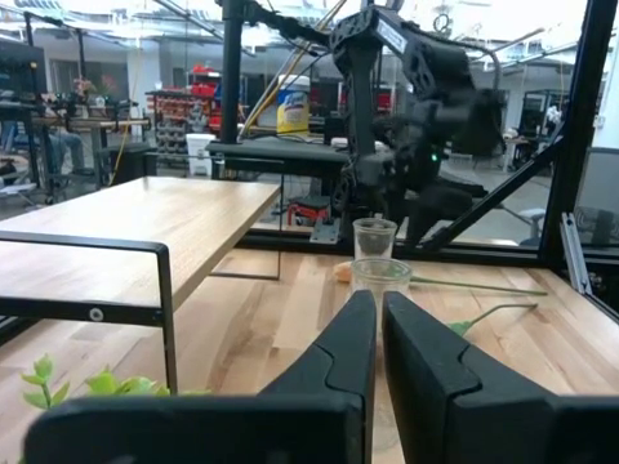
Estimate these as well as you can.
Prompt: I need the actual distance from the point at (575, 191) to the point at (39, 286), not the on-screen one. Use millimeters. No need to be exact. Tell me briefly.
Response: My estimate is 820 mm.

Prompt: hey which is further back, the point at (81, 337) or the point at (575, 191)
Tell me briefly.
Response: The point at (575, 191) is the more distant one.

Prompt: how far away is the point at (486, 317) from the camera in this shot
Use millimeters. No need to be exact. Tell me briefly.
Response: Somewhere near 580 mm.

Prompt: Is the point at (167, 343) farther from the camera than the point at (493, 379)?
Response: Yes

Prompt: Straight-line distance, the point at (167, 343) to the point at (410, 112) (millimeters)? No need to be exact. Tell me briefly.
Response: 447 mm or so.

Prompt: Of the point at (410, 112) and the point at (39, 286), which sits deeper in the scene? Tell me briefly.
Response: Probably the point at (410, 112).

